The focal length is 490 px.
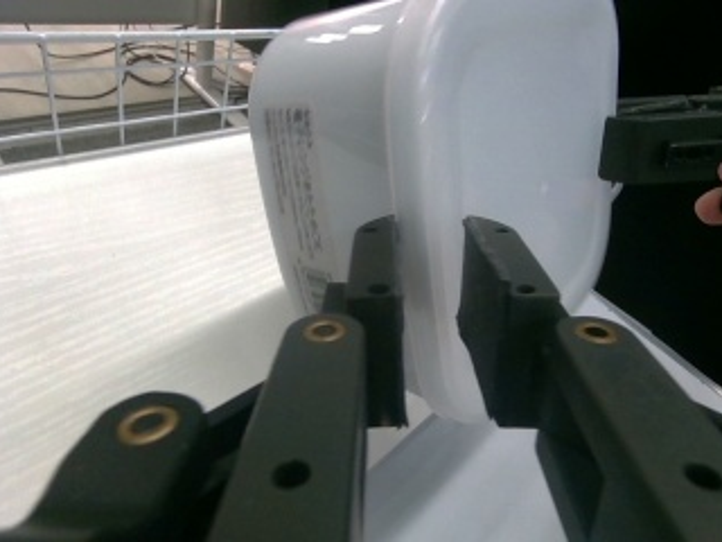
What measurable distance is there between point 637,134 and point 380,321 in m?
0.131

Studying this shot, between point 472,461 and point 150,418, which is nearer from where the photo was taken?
point 150,418

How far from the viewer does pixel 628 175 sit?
0.168 meters

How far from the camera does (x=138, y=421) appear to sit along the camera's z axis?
6.4 centimetres

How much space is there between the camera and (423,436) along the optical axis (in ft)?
1.303

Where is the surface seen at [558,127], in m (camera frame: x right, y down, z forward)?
(0.070, -0.051, 0.168)

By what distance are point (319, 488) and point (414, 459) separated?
14.05 inches

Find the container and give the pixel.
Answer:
(463, 136)

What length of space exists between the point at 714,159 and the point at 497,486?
30.8 cm

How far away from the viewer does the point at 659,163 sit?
0.164m

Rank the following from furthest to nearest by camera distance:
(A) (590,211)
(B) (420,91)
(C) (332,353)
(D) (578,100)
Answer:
(A) (590,211), (D) (578,100), (B) (420,91), (C) (332,353)

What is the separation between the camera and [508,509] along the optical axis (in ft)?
1.218

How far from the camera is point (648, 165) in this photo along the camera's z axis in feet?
0.540

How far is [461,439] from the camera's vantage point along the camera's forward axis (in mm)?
404

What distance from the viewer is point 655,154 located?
0.534 feet

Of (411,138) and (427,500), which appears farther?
(427,500)

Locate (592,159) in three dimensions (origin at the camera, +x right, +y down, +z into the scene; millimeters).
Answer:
(88, -43, 179)

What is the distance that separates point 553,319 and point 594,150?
12.4 cm
